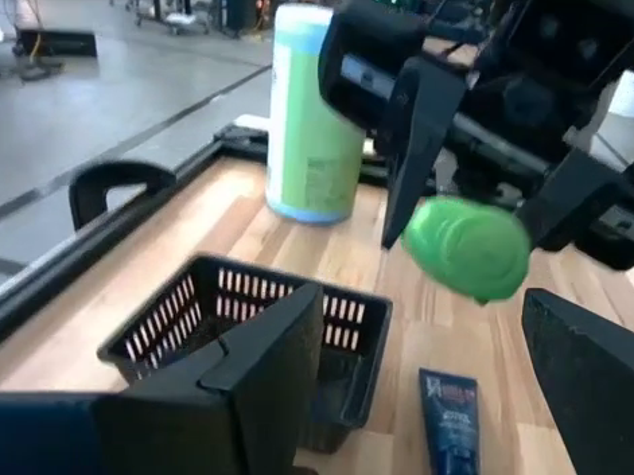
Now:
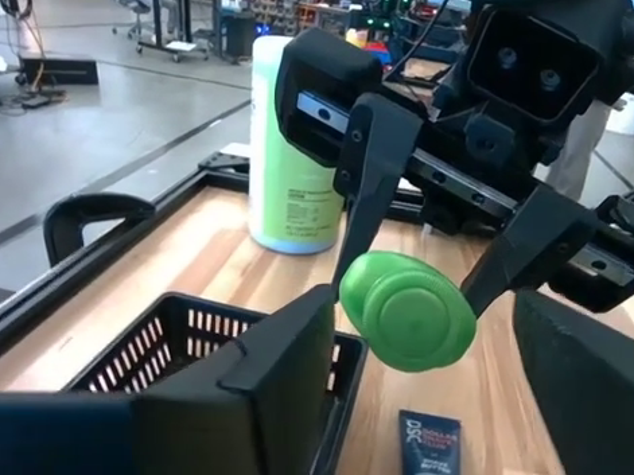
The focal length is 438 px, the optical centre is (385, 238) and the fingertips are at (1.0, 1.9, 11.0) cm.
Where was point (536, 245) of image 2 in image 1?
[570, 203]
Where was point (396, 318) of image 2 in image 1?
[471, 248]
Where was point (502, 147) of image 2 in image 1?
[539, 112]
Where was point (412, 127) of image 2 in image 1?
[458, 89]
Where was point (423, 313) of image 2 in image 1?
[494, 244]
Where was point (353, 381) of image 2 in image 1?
[378, 343]
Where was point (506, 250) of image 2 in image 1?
[543, 206]
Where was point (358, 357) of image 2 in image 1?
[382, 320]
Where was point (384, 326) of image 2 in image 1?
[459, 255]
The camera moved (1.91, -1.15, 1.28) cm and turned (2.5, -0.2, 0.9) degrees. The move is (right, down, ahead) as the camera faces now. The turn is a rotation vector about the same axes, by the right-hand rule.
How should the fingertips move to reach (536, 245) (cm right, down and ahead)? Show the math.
Same point in image 1: (570, 203)
Lens distortion: small
Without the rotation = (570, 203) rotated by (-2.5, 0.2, -0.9) degrees = (571, 219)
Parallax in x = 571 - 536 = 35 px
Pixels from centre = 571 - 385 = 186 px
Depth = (focal length · move right - pixels from centre · move ahead) / parallax = (438 · 1.91 - 186 · 1.28) / 35 = (836.58 - 238.08) / 35 = 598.5 / 35 = 17.1 cm
Right of the camera = (x - centre x) · depth / focal length = (536 - 385) · 17.1 / 438 = 5.9 cm
Down from the camera = (y - centre y) · depth / focal length = (245 - 238) · 17.1 / 438 = 0.3 cm
Offset = (right, down, depth) - fingertips = (5.9, 0.3, 17.1) - (1.0, 1.9, 11.0) = (4.9, -1.6, 6.1) cm
Between the fingers? no
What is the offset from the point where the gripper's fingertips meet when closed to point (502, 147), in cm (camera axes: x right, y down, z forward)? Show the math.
Same point in image 1: (539, 112)
Lens distortion: small
Without the rotation = (539, 112) rotated by (-2.5, 0.2, -0.9) degrees = (537, 130)
Parallax in x = 537 - 502 = 35 px
Pixels from centre = 537 - 385 = 152 px
Depth = (focal length · move right - pixels from centre · move ahead) / parallax = (438 · 1.91 - 152 · 1.28) / 35 = (836.58 - 194.56) / 35 = 642.02 / 35 = 18.3 cm
Right of the camera = (x - centre x) · depth / focal length = (502 - 385) · 18.3 / 438 = 4.9 cm
Down from the camera = (y - centre y) · depth / focal length = (147 - 238) · 18.3 / 438 = -3.8 cm
Offset = (right, down, depth) - fingertips = (4.9, -3.8, 18.3) - (1.0, 1.9, 11.0) = (3.9, -5.7, 7.3) cm
Between the fingers? no
